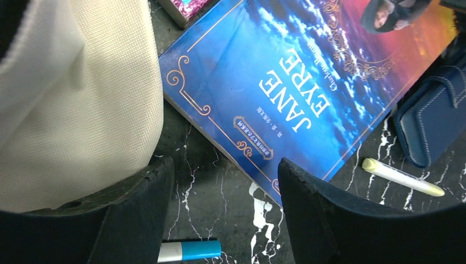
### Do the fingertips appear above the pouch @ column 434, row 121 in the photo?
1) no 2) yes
1

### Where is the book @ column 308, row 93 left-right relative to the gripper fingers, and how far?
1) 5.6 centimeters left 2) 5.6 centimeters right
2

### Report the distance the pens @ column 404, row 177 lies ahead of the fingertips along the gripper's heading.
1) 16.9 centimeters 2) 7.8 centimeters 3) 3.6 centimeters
3

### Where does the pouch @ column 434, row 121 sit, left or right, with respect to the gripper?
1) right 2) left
1

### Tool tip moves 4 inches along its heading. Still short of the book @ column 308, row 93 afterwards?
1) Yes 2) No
2

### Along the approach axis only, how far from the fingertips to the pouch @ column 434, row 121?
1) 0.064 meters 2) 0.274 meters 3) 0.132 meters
1

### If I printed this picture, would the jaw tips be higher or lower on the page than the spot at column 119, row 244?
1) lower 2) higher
2

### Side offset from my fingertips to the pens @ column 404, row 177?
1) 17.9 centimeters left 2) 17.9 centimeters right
2

